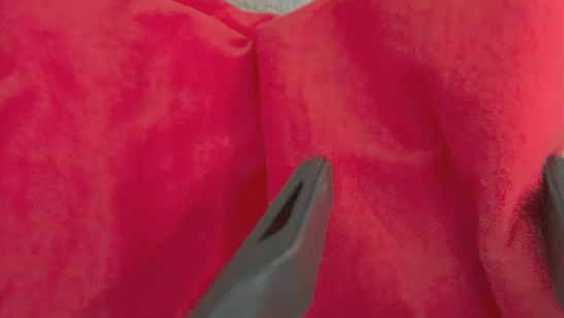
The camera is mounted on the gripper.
the garment at pixel (x=91, y=174) observed depth - 5.0 in
